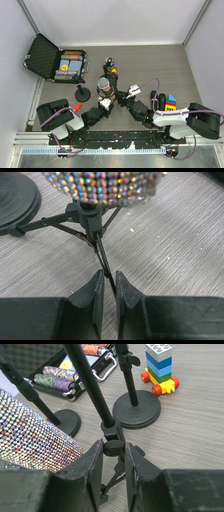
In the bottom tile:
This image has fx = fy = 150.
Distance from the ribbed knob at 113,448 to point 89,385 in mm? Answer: 60
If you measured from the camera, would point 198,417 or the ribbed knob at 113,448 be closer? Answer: ribbed knob at 113,448
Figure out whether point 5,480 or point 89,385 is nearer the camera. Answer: point 5,480
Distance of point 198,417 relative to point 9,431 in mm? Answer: 318
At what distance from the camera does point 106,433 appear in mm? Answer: 150
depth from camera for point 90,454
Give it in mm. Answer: 108
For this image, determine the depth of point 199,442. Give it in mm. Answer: 273
